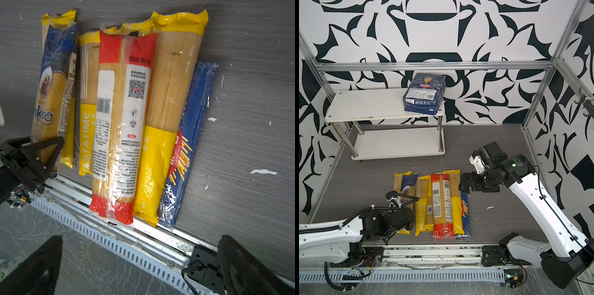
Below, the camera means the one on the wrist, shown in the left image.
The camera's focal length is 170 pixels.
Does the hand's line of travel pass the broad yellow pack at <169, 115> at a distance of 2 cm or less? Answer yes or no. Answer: No
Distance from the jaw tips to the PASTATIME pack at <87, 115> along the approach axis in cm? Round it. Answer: 27
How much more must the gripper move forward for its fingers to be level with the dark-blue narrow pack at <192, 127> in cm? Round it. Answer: 19
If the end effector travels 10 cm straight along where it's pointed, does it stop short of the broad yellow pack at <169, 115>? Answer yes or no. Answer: Yes
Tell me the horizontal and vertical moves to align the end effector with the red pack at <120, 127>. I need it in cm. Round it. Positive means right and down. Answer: (-4, 0)
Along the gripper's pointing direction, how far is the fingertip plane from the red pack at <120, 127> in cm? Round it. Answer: 17
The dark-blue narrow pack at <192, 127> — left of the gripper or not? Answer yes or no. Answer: No
